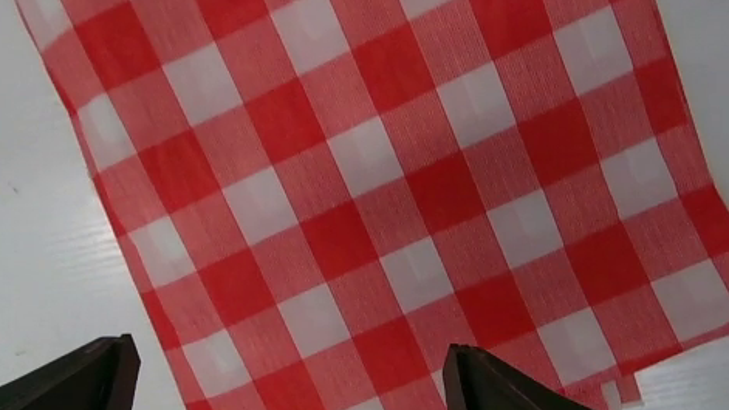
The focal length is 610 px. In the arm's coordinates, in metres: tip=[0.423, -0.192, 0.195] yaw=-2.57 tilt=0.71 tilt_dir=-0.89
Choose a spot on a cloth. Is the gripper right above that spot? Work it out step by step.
Cloth: pixel (381, 138)
Going straight down, the gripper lands at: (331, 263)
Offset right in the image ≈ 0.023 m
Offset up in the image ≈ 0.062 m
Image right, in the arm's axes = (cos(yaw), sin(yaw)) = (cos(-2.57), sin(-2.57)) = (-0.841, -0.541)
Image up, in the arm's axes = (-sin(yaw), cos(yaw)) = (0.541, -0.841)
Move = offset right · image right + offset up · image up = 0.023 · (-0.841, -0.541) + 0.062 · (0.541, -0.841) = (0.014, -0.065) m
New position = tip + move = (0.423, -0.192) + (0.014, -0.065) = (0.437, -0.257) m
Distance to move = √(0.014² + (-0.065)²) = 0.066 m
Lined up (within 0.02 m)? 0.066 ≥ 0.02, so no
